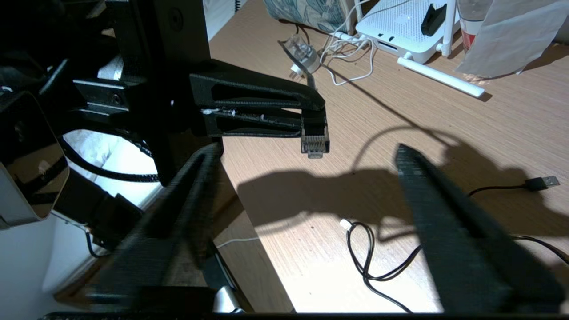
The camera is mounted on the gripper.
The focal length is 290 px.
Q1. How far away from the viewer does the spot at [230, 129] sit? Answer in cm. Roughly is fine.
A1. 16 cm

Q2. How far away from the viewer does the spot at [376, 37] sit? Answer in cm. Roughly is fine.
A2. 56 cm

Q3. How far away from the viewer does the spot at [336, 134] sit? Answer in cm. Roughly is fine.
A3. 55 cm

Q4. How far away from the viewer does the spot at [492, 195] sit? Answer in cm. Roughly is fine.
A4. 36 cm

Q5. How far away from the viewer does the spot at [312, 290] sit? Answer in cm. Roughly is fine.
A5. 44 cm

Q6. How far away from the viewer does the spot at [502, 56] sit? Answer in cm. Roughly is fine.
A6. 39 cm

